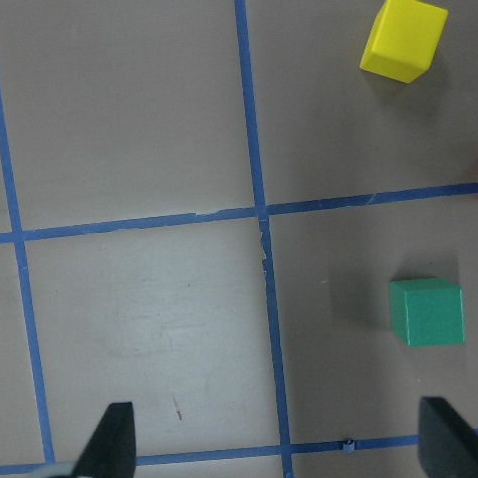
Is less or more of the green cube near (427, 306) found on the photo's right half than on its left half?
more
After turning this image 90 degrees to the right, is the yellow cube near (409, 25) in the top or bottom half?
bottom
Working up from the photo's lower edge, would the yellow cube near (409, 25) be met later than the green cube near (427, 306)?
yes
